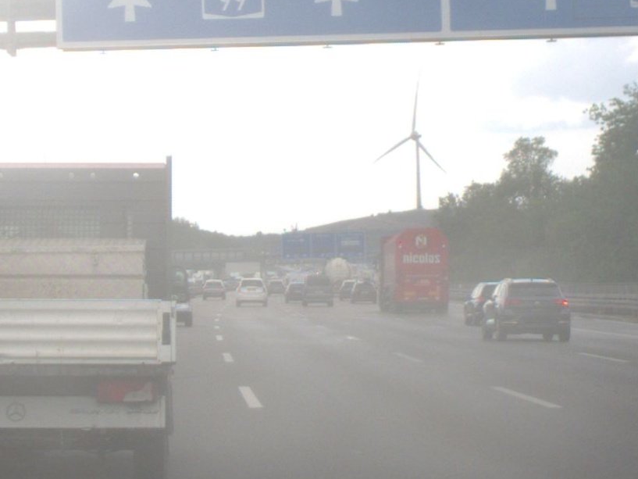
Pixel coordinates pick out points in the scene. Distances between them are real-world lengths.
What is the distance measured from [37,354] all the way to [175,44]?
30.3 meters

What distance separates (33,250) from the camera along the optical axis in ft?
57.0

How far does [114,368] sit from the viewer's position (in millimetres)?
15462

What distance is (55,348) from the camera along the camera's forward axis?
15.4m

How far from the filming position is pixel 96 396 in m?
15.8

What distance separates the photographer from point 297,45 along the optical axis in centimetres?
4556

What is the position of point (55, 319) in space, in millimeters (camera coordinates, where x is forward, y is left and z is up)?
(15432, 1521, -460)

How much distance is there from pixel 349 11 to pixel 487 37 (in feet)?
7.84

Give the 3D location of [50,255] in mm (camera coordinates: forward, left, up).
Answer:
(17436, 1756, -100)

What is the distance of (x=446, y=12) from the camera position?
4556 centimetres

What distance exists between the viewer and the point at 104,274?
57.2 ft

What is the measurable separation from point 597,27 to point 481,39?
1.97 metres

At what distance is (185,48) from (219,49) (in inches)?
23.7

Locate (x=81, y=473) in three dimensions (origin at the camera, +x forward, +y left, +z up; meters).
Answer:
(16.74, 1.49, -1.46)

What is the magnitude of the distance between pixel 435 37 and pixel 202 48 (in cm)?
395

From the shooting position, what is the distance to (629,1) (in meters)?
45.7

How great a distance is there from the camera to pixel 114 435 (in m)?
15.8
